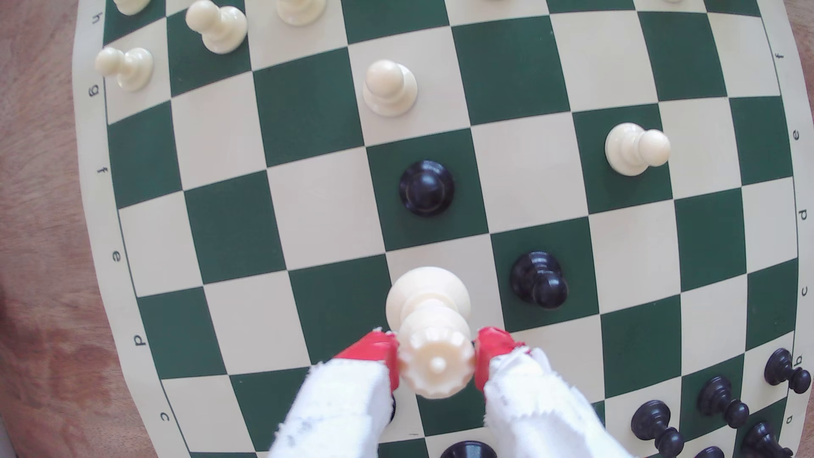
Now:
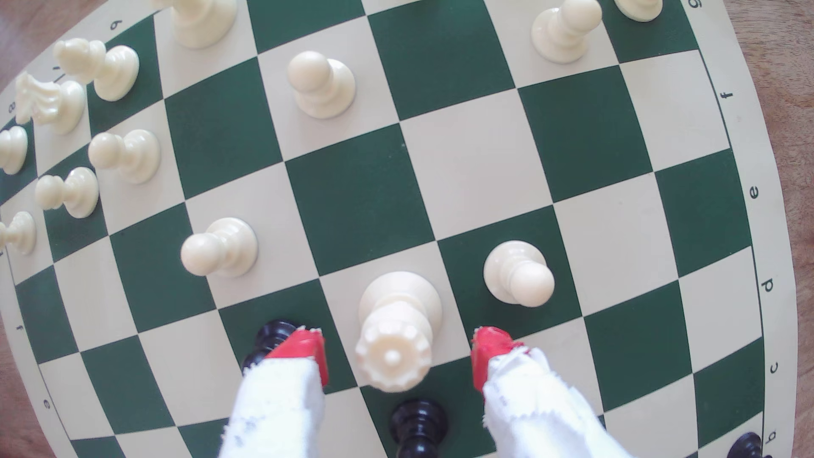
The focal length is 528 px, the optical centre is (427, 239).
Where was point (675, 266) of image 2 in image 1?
[739, 172]
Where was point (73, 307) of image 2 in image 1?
[186, 141]
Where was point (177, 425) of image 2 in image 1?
[285, 265]
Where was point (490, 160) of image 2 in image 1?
[614, 58]
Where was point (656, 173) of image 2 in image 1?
[729, 98]
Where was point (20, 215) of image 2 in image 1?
[136, 50]
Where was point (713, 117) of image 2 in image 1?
[769, 68]
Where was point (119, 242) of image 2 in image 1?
[263, 77]
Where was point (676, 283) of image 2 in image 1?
[739, 186]
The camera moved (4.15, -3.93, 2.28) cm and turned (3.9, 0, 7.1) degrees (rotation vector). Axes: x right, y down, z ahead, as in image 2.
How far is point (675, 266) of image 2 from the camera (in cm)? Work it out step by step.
In image 1: (739, 172)
Lens distortion: too large to triangulate
Depth by eye ~ 15.3 cm
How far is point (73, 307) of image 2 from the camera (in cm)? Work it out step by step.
In image 1: (186, 141)
Lens distortion: too large to triangulate
Depth by eye ~ 15.3 cm
